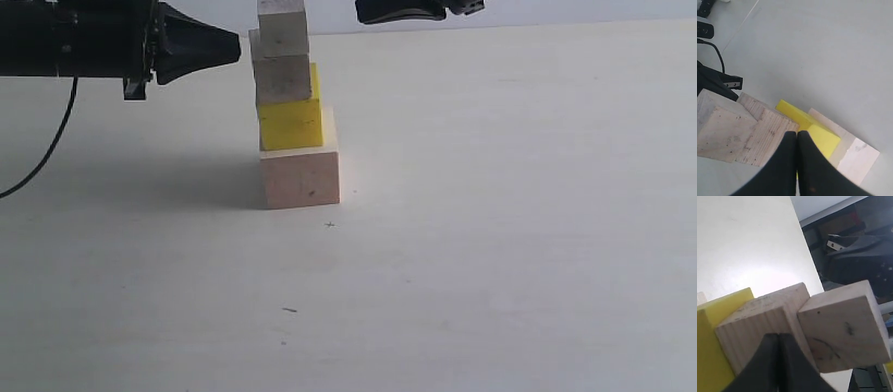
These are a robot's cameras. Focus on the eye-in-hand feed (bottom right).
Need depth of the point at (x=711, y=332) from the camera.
I'd estimate 15.0 cm.
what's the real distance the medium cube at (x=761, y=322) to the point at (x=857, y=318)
approx 5.2 cm
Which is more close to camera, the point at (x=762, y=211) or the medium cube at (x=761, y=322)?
I'd say the medium cube at (x=761, y=322).
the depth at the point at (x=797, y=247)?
It's about 81.2 cm away.
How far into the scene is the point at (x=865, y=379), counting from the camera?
I'd say 293.6 cm.
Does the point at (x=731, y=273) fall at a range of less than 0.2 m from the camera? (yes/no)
no
